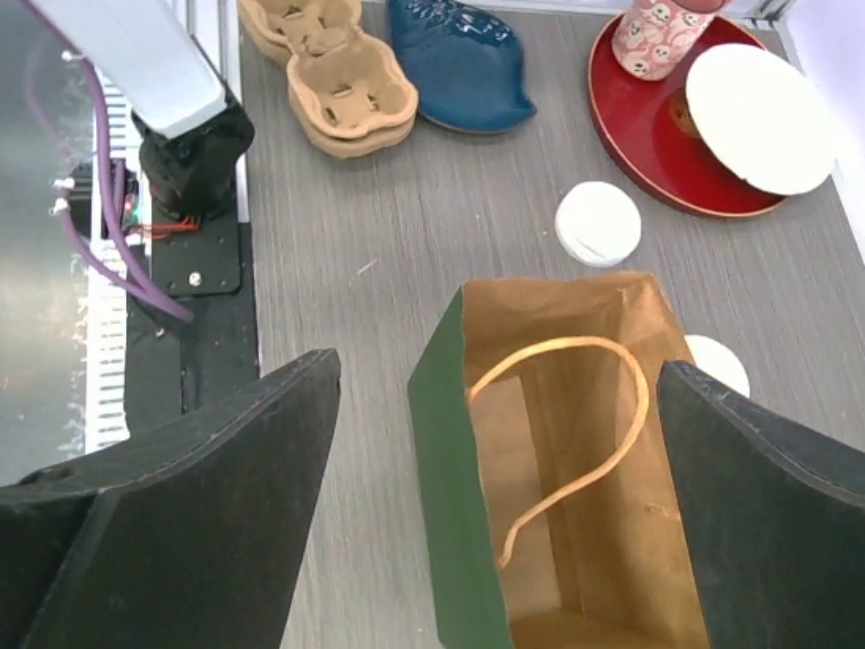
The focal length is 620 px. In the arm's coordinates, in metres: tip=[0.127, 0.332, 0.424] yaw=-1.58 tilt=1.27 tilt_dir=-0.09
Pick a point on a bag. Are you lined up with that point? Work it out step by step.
Bag: at (545, 468)
Going straight down, the gripper lands at: (369, 493)
Offset right in the picture ≈ 0.152 m
Offset up in the picture ≈ 0.025 m
Picture right, in the arm's axes = (cos(yaw), sin(yaw)) = (cos(-1.58), sin(-1.58)) = (-0.009, -1.000)
Picture up, in the arm's axes = (-sin(yaw), cos(yaw)) = (1.000, -0.009)
Move = offset right × picture right + offset up × picture up = 0.152 × (-0.009, -1.000) + 0.025 × (1.000, -0.009) = (0.024, -0.152) m
Goal = tip + move = (0.127, 0.332) + (0.024, -0.152) = (0.151, 0.180) m
Distance to move = √(0.024² + (-0.152)²) = 0.154 m
Lined up (within 0.02 m)? 0.154 ≥ 0.02, so no
